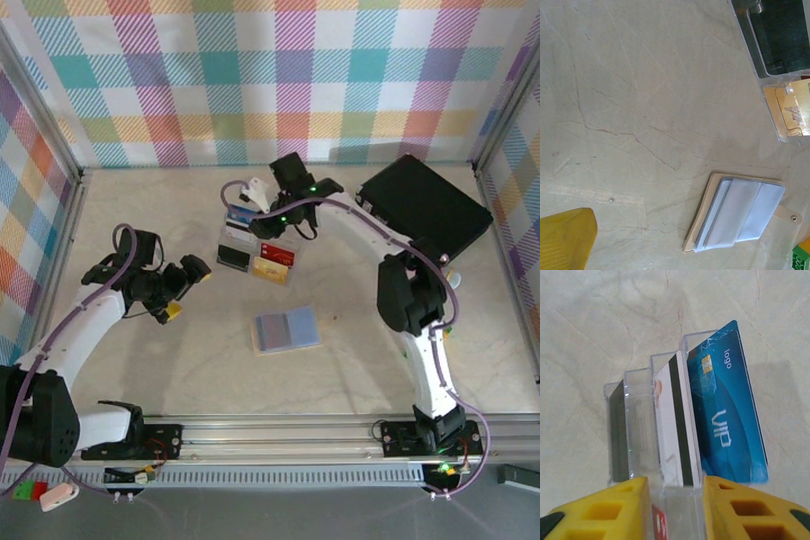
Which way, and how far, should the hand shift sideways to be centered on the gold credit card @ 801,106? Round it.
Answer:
Best guess: 4in right.
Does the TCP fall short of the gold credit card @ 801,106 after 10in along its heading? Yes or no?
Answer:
No
